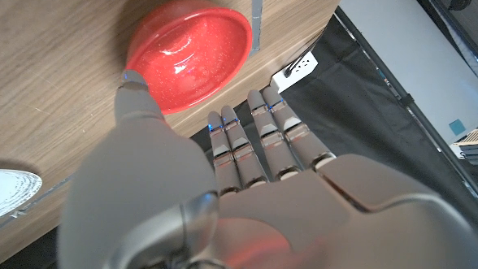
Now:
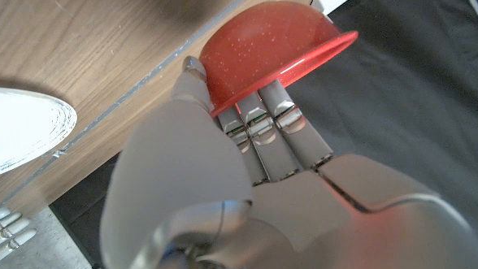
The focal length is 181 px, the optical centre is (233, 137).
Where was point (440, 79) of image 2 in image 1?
[379, 145]
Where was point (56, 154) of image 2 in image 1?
[14, 215]
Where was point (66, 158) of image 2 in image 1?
[25, 217]
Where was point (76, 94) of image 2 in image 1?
[45, 163]
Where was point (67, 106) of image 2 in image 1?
[32, 175]
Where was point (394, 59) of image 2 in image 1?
[341, 128]
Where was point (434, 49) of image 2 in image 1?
[370, 121]
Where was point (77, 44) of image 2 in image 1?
[51, 129]
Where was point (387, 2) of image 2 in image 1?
[330, 84]
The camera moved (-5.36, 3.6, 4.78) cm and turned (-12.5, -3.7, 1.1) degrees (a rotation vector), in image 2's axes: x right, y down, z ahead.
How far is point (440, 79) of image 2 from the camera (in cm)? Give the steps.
Match in image 1: (379, 145)
Lens distortion: small
Without the rotation = (379, 145) rotated by (12.5, 3.7, -1.1) degrees = (402, 101)
Shift in x = 402 - 440 = -38 px
Pixels from centre = 402 - 233 = 169 px
Depth = (focal length * move right - pixels from centre * move ahead) / shift = (181 * (-5.36) - 169 * 4.78) / (-38) = (-970.16 - 807.82) / (-38) = -1777.98 / (-38) = 46.8 cm
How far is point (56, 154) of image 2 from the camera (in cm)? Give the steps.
Match in image 1: (14, 215)
Lens distortion: small, but non-square pixels can throw off triangulation
Depth by eye ~ 39.0 cm
